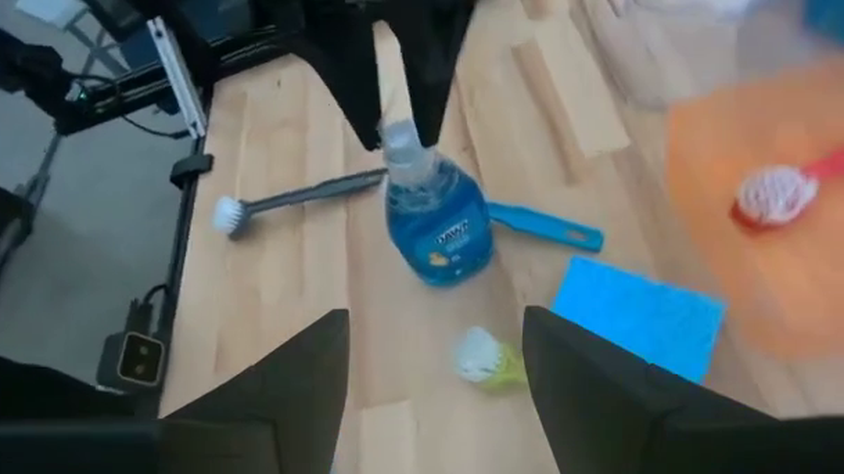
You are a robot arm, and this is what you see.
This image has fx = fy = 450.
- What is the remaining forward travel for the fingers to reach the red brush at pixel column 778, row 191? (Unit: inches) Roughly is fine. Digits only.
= 8
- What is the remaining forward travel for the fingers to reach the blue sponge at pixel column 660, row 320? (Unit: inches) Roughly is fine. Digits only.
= 7
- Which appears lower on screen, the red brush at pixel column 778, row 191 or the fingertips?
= the fingertips
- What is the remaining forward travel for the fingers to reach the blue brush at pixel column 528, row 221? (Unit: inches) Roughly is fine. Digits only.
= 10
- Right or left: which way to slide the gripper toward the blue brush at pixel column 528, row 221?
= right
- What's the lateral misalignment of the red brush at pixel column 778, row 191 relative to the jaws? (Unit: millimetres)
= 248 right
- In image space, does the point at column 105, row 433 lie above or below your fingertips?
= below
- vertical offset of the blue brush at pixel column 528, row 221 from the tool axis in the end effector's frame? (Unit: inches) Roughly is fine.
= 2 down
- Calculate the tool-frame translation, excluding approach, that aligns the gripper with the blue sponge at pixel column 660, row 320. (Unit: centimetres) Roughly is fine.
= 17 right and 10 down
